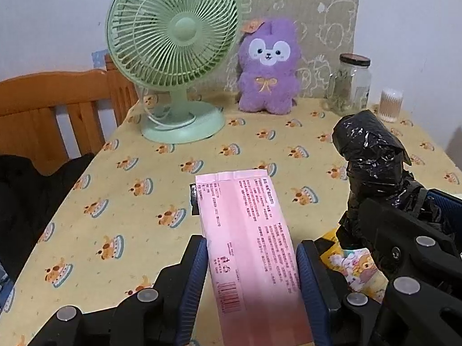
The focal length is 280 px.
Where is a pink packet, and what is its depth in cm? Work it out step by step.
Location: (252, 265)
Opposite edges: (209, 270), (294, 252)
Size in the image = sqrt((294 - 209)^2 + (270 - 252)^2) = 87 px
Actual size ≈ 3.8 cm
Depth = focal length * actual size / size in the image = 280 * 3.8 / 87 = 12.2 cm
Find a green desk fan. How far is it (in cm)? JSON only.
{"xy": [173, 21], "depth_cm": 34.2}
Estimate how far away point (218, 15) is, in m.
0.381
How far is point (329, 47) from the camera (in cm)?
63.4
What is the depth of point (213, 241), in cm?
12.0
